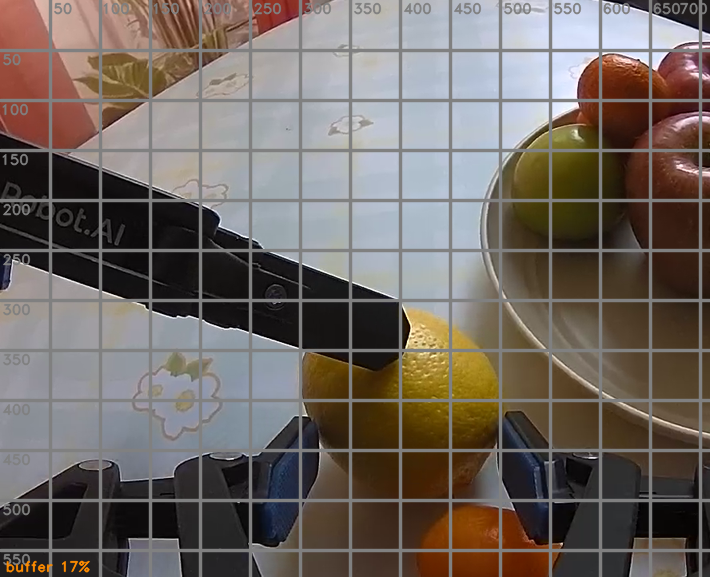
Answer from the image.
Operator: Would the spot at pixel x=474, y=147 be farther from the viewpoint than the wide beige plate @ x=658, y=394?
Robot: yes
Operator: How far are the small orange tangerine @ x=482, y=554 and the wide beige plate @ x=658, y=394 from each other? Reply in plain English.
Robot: distance from the small orange tangerine @ x=482, y=554 to the wide beige plate @ x=658, y=394 is roughly 8.9 cm
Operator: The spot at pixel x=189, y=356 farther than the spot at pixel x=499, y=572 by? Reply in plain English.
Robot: The spot at pixel x=189, y=356 sits deeper in the scene than the spot at pixel x=499, y=572, by 12.2 cm.
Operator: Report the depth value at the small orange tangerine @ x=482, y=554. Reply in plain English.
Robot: From the lens, the small orange tangerine @ x=482, y=554 is about 13.6 cm away.
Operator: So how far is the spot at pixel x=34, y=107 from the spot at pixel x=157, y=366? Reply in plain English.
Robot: The segment joining the spot at pixel x=34, y=107 and the spot at pixel x=157, y=366 has a length of 60.5 cm.
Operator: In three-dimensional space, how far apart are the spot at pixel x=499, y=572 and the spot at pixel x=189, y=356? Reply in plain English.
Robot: As the crow flies, the spot at pixel x=499, y=572 to the spot at pixel x=189, y=356 is 16.7 cm.
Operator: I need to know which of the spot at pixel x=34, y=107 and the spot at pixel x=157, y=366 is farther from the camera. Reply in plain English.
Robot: Comparing how far the spot at pixel x=34, y=107 and the spot at pixel x=157, y=366 are from the camera, the farther is the spot at pixel x=34, y=107.
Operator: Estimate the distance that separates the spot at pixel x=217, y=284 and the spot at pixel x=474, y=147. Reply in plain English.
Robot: The estimated distance from the spot at pixel x=474, y=147 to the spot at pixel x=217, y=284 is 22.7 cm.
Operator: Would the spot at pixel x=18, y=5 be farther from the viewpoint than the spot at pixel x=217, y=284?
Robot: yes
